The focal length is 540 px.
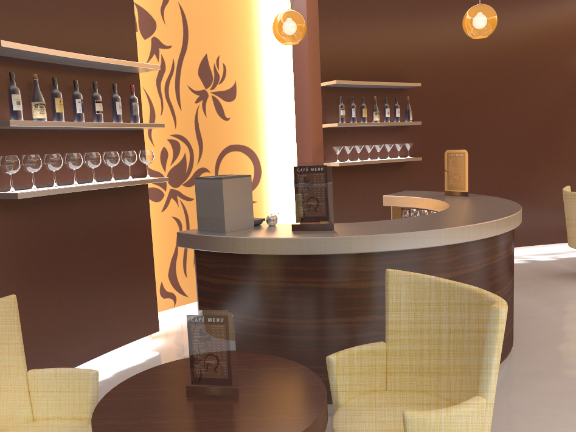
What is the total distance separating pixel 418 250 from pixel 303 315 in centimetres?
77

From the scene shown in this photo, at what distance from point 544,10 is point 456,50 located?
142 cm

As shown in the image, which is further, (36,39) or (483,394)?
(36,39)

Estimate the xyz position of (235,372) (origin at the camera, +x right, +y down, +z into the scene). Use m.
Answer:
(-0.20, 0.59, 2.05)

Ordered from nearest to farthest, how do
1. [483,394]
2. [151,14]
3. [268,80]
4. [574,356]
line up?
[483,394], [574,356], [151,14], [268,80]

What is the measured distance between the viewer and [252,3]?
609cm

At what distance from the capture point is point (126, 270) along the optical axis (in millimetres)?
4301

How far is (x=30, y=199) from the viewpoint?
3554mm

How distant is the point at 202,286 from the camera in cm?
344

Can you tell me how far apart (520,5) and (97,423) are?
23.4 ft

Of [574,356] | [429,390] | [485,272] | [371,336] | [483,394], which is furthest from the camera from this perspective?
[574,356]

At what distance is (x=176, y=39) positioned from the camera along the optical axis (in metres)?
5.44

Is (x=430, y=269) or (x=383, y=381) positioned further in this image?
(x=430, y=269)

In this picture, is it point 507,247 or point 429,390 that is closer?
point 429,390

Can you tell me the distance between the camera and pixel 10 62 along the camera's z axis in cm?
341

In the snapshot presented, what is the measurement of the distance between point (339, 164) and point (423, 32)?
2147 mm

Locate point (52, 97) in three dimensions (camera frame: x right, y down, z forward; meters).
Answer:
(-1.55, -0.77, 3.55)

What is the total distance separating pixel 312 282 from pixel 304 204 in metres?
0.48

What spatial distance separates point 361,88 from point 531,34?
2.65 metres

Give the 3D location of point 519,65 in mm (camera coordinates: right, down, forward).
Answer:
(3047, -1979, 7049)

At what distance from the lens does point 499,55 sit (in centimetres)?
696

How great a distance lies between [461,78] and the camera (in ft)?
22.4

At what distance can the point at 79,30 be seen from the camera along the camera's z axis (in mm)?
3873
